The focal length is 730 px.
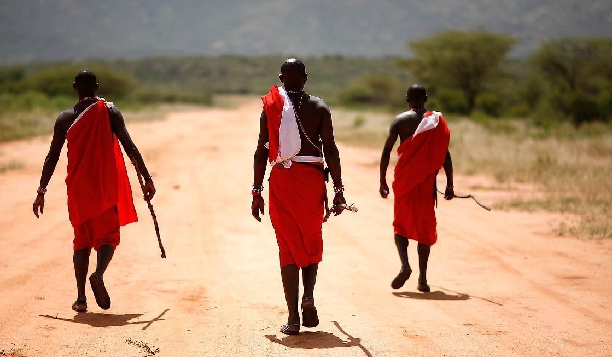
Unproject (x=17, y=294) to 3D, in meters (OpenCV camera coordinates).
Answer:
(-2.49, 1.00, 6.19)

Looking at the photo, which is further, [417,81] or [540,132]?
[417,81]

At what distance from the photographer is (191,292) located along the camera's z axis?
21.2ft

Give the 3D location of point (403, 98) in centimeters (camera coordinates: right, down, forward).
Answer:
(637, -521, 4763)

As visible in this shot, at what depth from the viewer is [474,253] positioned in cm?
846

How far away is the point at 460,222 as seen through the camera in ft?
34.2

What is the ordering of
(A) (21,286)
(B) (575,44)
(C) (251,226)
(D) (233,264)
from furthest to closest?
(B) (575,44) > (C) (251,226) > (D) (233,264) > (A) (21,286)

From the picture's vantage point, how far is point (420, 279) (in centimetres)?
680

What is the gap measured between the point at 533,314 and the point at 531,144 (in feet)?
45.9

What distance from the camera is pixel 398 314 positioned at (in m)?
5.86

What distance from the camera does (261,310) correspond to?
592 centimetres

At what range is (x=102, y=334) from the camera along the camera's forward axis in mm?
5144

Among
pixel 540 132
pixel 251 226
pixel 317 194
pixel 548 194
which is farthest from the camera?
pixel 540 132

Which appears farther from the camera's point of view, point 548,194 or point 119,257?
point 548,194

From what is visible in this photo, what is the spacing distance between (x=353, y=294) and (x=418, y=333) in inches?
51.1

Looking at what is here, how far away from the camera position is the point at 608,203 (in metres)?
11.2

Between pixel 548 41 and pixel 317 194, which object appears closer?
pixel 317 194

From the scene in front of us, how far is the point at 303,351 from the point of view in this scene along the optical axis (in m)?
4.84

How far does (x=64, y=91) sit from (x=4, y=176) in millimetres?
36031

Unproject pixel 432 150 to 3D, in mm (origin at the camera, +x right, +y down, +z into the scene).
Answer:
(1176, -260, 6777)

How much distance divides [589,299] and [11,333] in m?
4.70

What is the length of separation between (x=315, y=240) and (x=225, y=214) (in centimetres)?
559

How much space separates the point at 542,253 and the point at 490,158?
28.8 ft
